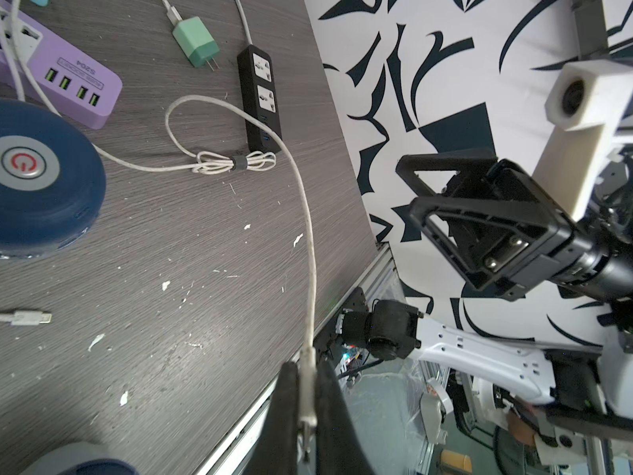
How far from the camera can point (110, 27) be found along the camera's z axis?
0.278 m

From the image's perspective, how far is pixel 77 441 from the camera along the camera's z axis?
0.733 ft

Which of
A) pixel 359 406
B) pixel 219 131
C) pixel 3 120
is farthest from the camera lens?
pixel 359 406

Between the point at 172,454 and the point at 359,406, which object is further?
the point at 359,406

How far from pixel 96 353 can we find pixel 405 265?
0.721 meters

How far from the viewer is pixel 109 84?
0.801 ft

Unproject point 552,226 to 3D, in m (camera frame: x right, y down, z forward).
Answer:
(0.142, -0.007, 0.168)

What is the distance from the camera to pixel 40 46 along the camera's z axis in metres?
0.205

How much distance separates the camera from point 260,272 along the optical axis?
407 millimetres

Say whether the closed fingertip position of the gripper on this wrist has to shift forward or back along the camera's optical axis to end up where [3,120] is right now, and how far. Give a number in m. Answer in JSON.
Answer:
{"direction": "forward", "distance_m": 0.036}

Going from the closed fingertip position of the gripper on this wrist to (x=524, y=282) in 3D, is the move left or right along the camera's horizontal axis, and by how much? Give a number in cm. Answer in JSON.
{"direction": "right", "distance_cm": 15.0}

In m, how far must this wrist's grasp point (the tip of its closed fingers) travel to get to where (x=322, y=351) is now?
0.417

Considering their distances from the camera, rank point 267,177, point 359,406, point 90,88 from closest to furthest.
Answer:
point 90,88 → point 267,177 → point 359,406

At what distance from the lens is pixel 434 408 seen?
2.548ft

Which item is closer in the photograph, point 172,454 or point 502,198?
point 502,198

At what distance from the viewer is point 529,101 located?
1.734 ft

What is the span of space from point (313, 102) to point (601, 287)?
0.536m

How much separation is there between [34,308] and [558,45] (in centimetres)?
80.8

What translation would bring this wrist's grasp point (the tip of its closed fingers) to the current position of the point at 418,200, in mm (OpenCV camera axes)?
(75, -72, 91)

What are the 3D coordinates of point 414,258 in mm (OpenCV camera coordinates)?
(276, 54, 771)

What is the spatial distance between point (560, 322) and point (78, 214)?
899 millimetres

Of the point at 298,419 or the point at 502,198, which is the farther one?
the point at 502,198

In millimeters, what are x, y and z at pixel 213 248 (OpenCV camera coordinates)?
(-139, 13, 347)

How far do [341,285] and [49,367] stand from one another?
0.455 m

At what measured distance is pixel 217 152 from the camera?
0.369 metres

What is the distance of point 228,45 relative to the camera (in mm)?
408

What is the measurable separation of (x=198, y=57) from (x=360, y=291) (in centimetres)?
50.5
